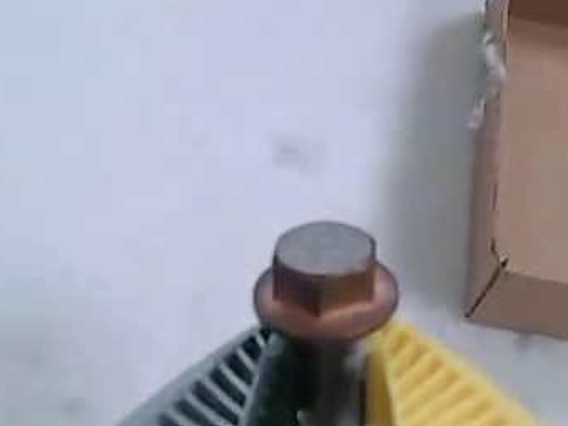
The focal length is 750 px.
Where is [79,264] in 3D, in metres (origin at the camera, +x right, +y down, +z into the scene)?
(-0.064, 0.016, 0.244)

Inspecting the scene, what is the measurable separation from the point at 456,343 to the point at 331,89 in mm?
109

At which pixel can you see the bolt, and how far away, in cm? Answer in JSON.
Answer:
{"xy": [326, 279], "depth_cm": 10.3}

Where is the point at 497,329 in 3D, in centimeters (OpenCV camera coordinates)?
(6.9, 3.8, 24.1)

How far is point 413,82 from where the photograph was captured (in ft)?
0.966

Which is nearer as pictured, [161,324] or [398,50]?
[161,324]

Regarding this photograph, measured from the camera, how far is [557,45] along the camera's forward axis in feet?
1.008

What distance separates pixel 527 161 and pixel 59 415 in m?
0.179

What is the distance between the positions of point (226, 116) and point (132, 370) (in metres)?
0.099

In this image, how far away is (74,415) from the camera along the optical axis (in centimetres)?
22.0

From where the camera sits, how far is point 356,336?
0.349 feet

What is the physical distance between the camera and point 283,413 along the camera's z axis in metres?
0.109

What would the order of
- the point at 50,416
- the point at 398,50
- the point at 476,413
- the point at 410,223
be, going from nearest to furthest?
1. the point at 476,413
2. the point at 50,416
3. the point at 410,223
4. the point at 398,50

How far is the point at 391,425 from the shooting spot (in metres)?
0.099

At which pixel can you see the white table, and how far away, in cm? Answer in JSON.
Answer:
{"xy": [69, 34], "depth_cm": 29.4}

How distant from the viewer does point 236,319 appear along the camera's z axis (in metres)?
0.238

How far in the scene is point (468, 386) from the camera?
0.327 feet

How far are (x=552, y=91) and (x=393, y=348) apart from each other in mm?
218

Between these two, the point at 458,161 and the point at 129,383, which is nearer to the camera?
the point at 129,383
